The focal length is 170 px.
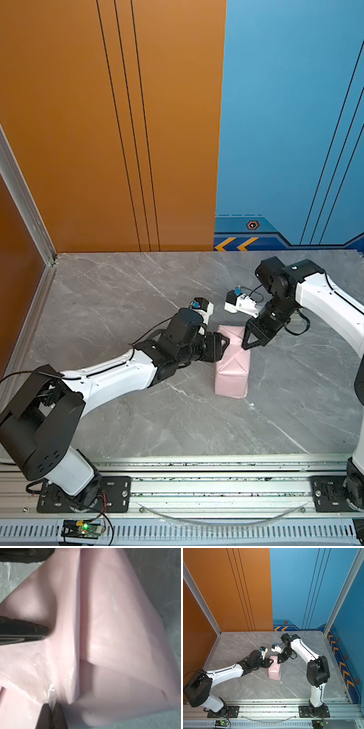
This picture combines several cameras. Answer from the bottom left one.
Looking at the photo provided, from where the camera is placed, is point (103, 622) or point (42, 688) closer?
point (103, 622)

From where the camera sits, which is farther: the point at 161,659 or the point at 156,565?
the point at 156,565

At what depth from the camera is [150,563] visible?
0.186 m

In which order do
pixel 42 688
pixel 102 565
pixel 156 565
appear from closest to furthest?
pixel 102 565 < pixel 42 688 < pixel 156 565

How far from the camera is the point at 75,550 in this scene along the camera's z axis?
7.2cm

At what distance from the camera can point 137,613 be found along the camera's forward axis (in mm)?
75

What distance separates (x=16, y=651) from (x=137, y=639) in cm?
6.8

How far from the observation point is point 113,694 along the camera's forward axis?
0.085 m

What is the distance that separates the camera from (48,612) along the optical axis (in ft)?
0.285

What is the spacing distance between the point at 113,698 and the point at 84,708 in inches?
0.61

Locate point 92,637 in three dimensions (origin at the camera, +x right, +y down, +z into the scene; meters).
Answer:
(0.000, -0.001, 0.080)

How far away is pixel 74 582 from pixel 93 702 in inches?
2.13

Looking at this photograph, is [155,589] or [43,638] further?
[155,589]

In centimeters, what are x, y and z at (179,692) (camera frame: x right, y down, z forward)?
(3.2, 1.8, 7.7)

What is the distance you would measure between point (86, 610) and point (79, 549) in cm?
2.6

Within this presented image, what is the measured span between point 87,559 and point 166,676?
5.5cm

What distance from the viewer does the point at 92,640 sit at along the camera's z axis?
0.080 m

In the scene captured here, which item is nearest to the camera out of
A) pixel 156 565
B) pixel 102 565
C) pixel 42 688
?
pixel 102 565

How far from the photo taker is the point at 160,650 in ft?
0.248

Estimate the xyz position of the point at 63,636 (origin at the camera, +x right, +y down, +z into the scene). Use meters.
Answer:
(-0.014, -0.001, 0.082)

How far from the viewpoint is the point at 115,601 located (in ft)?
0.246

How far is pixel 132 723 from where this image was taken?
241 mm
